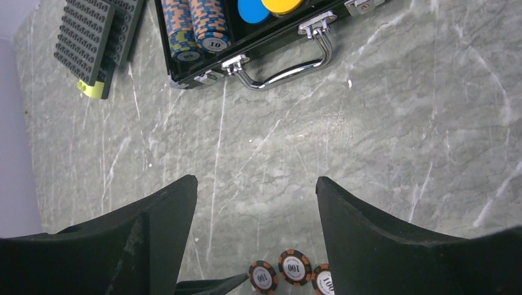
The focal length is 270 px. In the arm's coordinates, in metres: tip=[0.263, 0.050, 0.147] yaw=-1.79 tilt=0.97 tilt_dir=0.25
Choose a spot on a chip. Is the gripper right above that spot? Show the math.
Chip: pixel (294, 264)
Going straight down, the gripper lands at: (338, 159)
Offset right in the image ~ -0.046 m
Offset up in the image ~ -0.119 m
Image right, in the arm's axes = (cos(yaw), sin(yaw)) = (cos(-1.79), sin(-1.79)) = (-0.217, -0.976)
Image up, in the arm's axes = (-sin(yaw), cos(yaw)) = (0.976, -0.217)
Move = offset right * image right + offset up * image up = -0.046 * (-0.217, -0.976) + (-0.119) * (0.976, -0.217) = (-0.106, 0.071) m
Target = tip + move = (0.263, 0.050) + (-0.106, 0.071) = (0.157, 0.121) m
Distance to move = sqrt((-0.106)**2 + 0.071**2) = 0.128 m
Lined up (within 0.02 m)? 0.128 >= 0.02, so no
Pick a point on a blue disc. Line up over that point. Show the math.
Blue disc: pixel (254, 13)
Going straight down, the gripper lands at: (338, 159)
Offset right in the image ~ -0.088 m
Offset up in the image ~ 0.157 m
Image right, in the arm's axes = (cos(yaw), sin(yaw)) = (cos(-1.79), sin(-1.79)) = (-0.217, -0.976)
Image up, in the arm's axes = (-sin(yaw), cos(yaw)) = (0.976, -0.217)
Move = offset right * image right + offset up * image up = -0.088 * (-0.217, -0.976) + 0.157 * (0.976, -0.217) = (0.172, 0.052) m
Target = tip + move = (0.263, 0.050) + (0.172, 0.052) = (0.435, 0.102) m
Distance to move = sqrt(0.172**2 + 0.052**2) = 0.180 m
Already lined up (within 0.02 m)? 0.180 >= 0.02, so no
